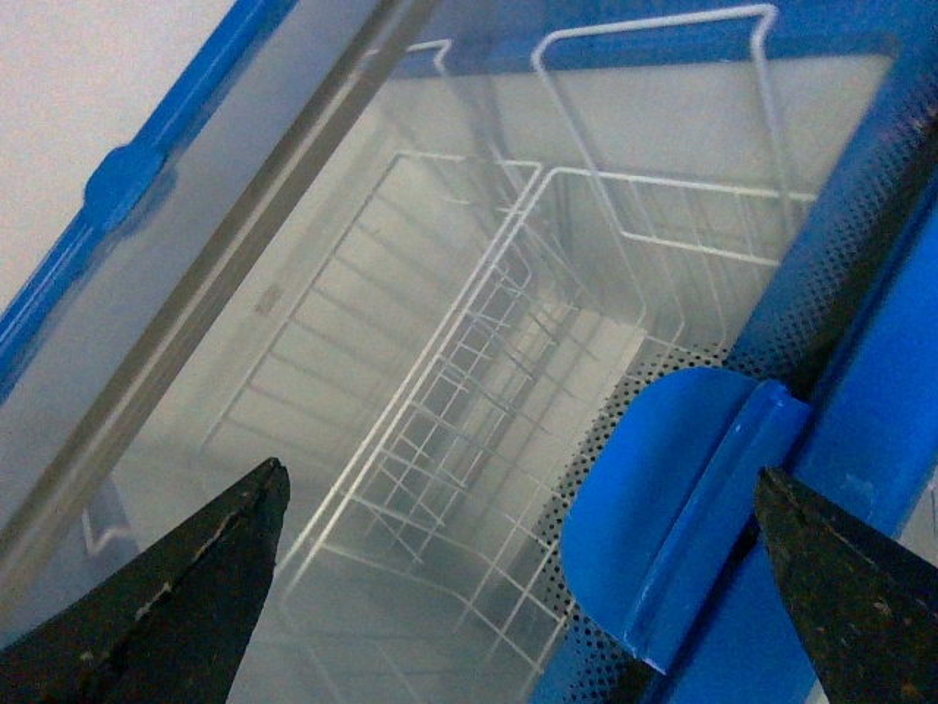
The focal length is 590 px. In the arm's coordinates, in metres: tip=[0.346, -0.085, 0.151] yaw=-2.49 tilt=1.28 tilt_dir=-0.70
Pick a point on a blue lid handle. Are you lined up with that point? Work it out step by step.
Blue lid handle: at (689, 512)
Going straight down, the gripper lands at: (643, 578)
Gap right in the image ≈ 0.014 m
Gap up in the image ≈ 0.013 m
Image right, in the arm's axes = (cos(yaw), sin(yaw)) = (cos(-2.49), sin(-2.49)) = (-0.795, -0.606)
Image up, in the arm's axes = (-sin(yaw), cos(yaw)) = (0.606, -0.795)
Move = gap right * image right + gap up * image up = 0.014 * (-0.795, -0.606) + 0.013 * (0.606, -0.795) = (-0.003, -0.019) m
Target = tip + move = (0.346, -0.085) + (-0.003, -0.019) = (0.343, -0.104) m
Distance to move = sqrt((-0.003)^2 + (-0.019)^2) = 0.019 m
Lined up (within 0.02 m)? 0.019 < 0.02, so yes
